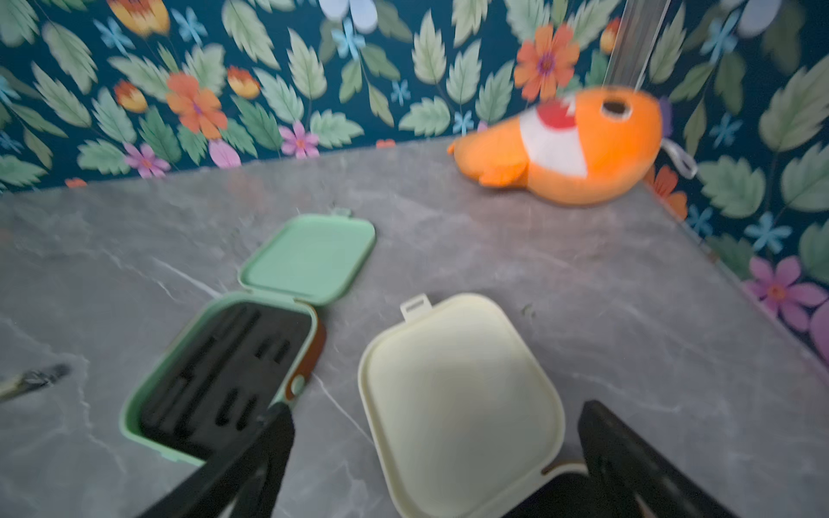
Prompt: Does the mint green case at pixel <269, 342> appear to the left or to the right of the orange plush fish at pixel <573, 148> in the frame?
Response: left

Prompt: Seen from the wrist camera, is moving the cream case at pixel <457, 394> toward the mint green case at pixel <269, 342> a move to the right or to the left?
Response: left

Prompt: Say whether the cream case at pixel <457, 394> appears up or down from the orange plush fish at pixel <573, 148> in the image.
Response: down

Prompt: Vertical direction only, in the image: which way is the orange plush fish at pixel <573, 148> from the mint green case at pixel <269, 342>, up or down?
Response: up

